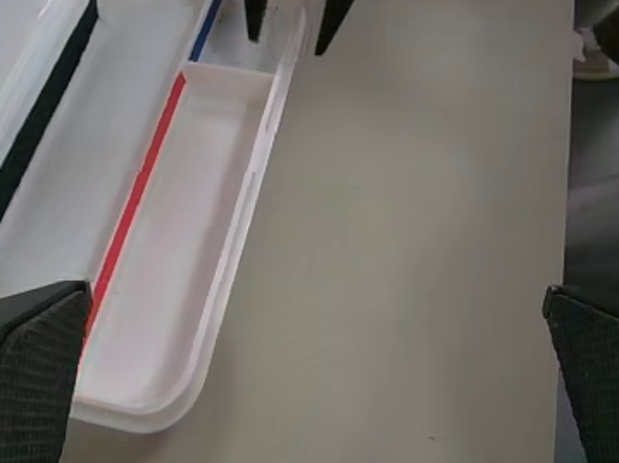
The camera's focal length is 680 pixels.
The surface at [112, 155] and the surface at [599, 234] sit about 38 centimetres from each other.
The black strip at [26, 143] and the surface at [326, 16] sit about 12 centimetres from each other.
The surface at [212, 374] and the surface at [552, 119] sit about 17 centimetres from each other.
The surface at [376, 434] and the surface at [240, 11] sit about 18 centimetres from each other.
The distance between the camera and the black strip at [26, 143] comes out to 24 centimetres.
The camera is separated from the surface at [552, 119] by 28 centimetres.
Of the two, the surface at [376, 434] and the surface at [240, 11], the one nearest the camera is the surface at [376, 434].
